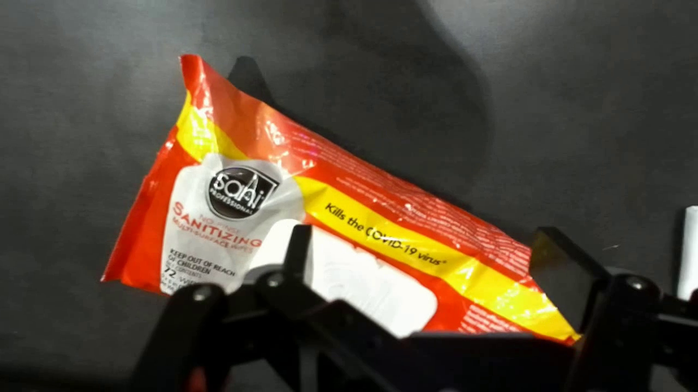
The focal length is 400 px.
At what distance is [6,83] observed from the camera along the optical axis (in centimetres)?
25.8

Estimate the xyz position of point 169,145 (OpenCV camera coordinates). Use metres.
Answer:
(-0.103, -0.030, 0.226)

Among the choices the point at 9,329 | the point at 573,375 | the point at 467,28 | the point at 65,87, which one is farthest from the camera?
the point at 9,329

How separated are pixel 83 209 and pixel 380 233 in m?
0.215

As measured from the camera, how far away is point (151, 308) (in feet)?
1.015

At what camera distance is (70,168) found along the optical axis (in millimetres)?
274

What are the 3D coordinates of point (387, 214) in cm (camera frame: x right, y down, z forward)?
(2.0, 0.9, 22.4)

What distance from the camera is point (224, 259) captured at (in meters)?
0.234

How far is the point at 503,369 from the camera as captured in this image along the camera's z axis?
3.38 inches

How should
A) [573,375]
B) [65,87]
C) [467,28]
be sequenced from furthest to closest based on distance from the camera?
[65,87], [467,28], [573,375]

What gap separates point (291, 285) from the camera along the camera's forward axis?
0.111 m

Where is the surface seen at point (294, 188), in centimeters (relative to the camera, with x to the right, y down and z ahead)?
(-3.1, -0.5, 21.8)

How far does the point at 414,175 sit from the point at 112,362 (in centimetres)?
29.0

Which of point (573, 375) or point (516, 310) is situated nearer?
point (573, 375)

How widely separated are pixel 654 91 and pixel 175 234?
0.289 metres

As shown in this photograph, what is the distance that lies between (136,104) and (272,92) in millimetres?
90

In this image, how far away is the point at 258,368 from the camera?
322mm

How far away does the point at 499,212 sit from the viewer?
0.265m

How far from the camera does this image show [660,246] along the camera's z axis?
0.873ft

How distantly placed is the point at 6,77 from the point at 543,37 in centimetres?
33.2

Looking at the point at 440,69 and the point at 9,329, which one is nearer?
the point at 440,69

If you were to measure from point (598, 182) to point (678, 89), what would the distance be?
6.7cm
